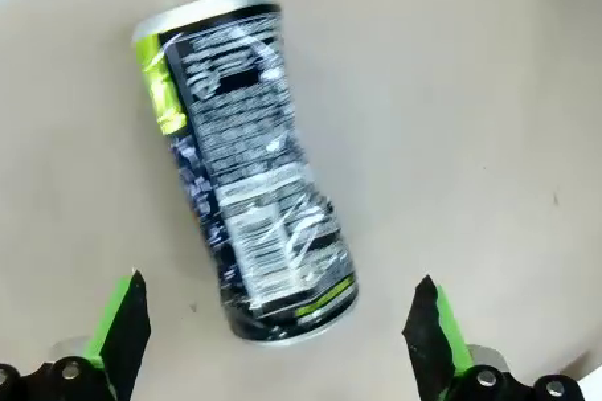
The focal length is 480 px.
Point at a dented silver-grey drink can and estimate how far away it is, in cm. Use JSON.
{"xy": [246, 170], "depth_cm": 14.6}
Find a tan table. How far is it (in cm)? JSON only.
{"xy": [507, 52], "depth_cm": 19.6}
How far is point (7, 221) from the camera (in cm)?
18.4
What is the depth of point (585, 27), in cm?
19.9
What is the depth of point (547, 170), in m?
0.211
